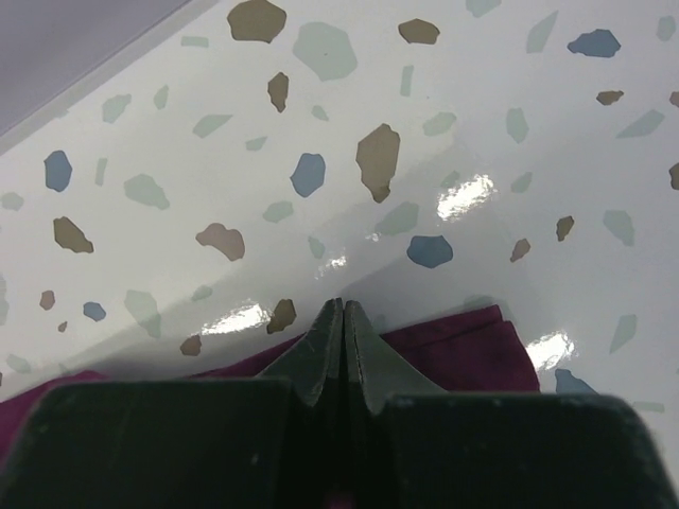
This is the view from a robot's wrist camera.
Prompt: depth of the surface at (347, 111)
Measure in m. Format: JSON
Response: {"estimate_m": 0.148}

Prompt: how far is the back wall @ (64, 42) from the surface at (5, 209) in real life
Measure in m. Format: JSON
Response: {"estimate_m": 0.069}

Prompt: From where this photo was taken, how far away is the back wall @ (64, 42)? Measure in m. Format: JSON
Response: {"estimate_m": 0.154}

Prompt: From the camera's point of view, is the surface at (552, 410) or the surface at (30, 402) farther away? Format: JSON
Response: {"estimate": "surface at (30, 402)"}

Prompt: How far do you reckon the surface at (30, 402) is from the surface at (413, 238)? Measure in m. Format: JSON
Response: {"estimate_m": 0.167}

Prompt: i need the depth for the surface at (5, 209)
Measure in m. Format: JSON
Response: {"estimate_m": 0.166}

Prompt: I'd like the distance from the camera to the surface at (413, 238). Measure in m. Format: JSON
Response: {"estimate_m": 0.149}

